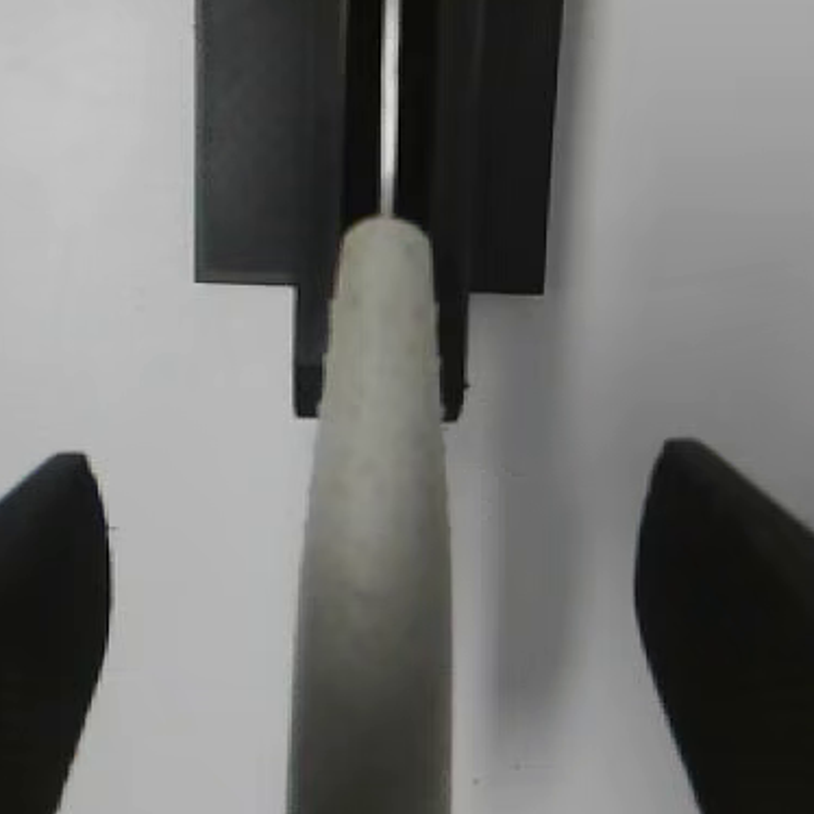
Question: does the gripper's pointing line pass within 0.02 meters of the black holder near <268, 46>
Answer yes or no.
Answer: No.

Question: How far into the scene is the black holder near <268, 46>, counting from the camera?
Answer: 0.226 meters.

